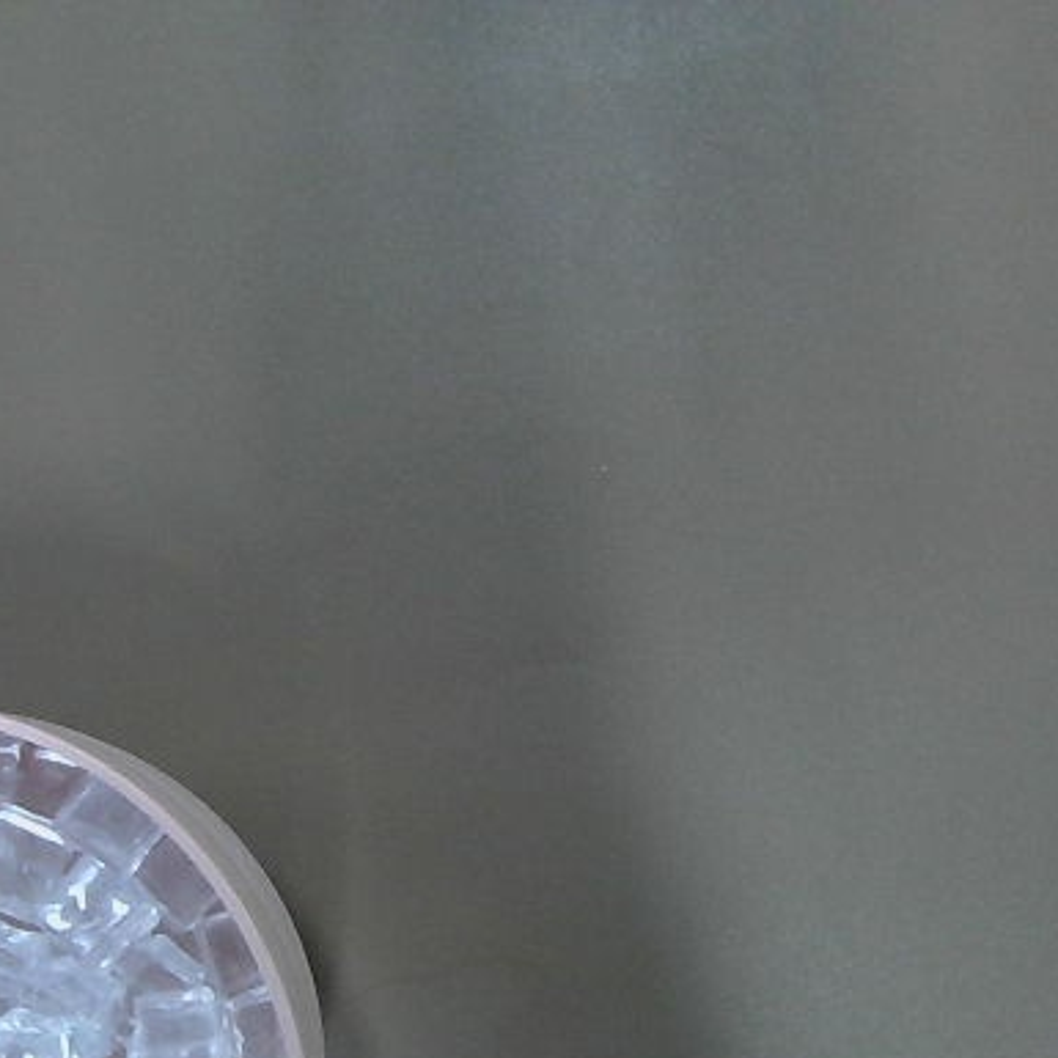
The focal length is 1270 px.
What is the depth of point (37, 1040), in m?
0.324
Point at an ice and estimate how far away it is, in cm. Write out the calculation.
Location: (171, 1045)
Endpoints: (126, 1056), (224, 1041)
Apparent size = √((224 − 126)² + (1056 − 1041)²) = 99 px
True size ≈ 2.6 cm
Depth = focal length × true size ÷ apparent size = 1270 × 2.6 ÷ 99 = 33.4 cm
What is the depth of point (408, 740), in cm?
38.0
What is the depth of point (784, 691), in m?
0.359
